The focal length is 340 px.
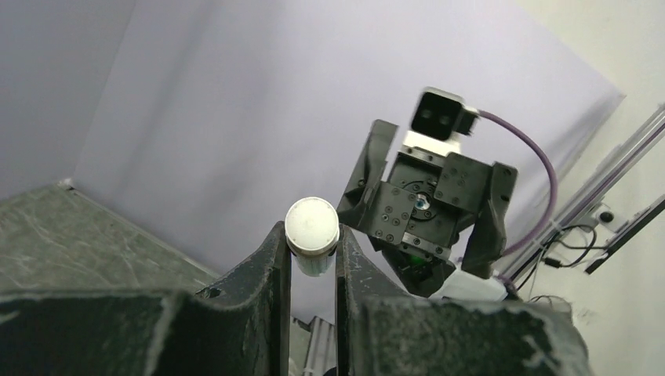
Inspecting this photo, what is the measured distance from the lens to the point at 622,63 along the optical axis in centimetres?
76.3

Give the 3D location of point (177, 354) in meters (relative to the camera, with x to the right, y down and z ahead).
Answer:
(-0.014, 0.015, 0.031)

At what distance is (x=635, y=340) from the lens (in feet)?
3.418

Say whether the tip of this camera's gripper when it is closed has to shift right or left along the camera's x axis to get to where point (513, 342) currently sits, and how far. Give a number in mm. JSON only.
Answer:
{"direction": "right", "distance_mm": 23}

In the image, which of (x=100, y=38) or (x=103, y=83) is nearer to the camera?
(x=100, y=38)

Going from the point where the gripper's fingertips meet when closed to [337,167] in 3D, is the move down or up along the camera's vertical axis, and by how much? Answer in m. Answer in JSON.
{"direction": "up", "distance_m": 0.070}

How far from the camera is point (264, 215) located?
83.0cm

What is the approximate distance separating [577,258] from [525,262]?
4.56 inches

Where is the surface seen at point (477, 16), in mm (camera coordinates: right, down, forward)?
(303, -359, 695)

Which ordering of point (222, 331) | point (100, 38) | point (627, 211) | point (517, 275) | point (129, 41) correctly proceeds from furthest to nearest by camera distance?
point (627, 211) > point (517, 275) > point (129, 41) > point (100, 38) > point (222, 331)

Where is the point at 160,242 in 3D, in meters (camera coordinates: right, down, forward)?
(-0.415, 0.127, 0.816)

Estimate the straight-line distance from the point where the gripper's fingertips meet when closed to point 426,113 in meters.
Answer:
0.219

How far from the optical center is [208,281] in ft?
2.619

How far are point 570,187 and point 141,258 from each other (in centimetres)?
102.0

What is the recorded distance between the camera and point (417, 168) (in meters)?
0.320

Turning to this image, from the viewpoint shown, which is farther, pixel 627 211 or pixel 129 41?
pixel 627 211

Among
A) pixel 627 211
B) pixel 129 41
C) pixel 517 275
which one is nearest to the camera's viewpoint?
pixel 129 41

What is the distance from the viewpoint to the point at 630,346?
1.049 metres

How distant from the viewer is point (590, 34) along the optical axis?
29.51 inches

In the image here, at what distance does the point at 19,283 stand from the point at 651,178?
1.425 meters

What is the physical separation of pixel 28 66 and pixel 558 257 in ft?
3.529

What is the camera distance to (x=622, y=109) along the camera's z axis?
0.787 metres

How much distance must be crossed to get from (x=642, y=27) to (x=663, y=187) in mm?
435

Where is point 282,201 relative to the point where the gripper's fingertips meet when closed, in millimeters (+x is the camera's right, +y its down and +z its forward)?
(-111, 10, 667)

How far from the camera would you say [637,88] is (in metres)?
0.776

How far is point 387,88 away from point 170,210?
1.972ft

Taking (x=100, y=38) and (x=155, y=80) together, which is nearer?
(x=100, y=38)
